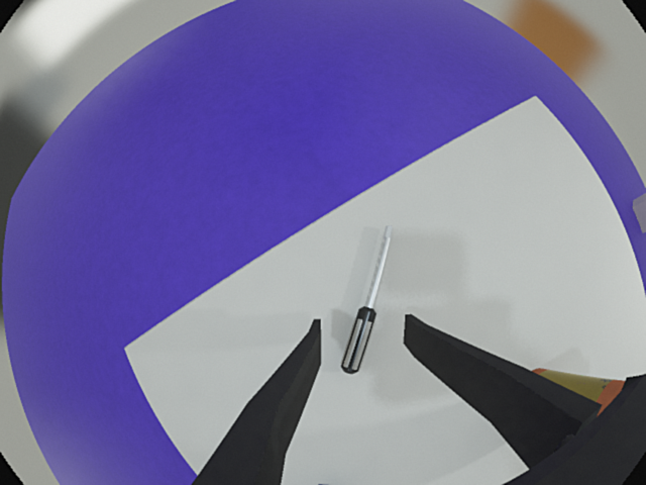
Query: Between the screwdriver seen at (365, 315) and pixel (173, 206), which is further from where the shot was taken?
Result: pixel (173, 206)
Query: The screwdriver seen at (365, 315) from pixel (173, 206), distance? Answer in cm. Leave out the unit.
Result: 131.7
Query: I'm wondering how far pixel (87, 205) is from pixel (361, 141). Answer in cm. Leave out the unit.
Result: 206.8
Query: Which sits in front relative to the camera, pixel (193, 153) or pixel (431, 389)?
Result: pixel (431, 389)
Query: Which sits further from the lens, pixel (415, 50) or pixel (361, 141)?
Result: pixel (415, 50)
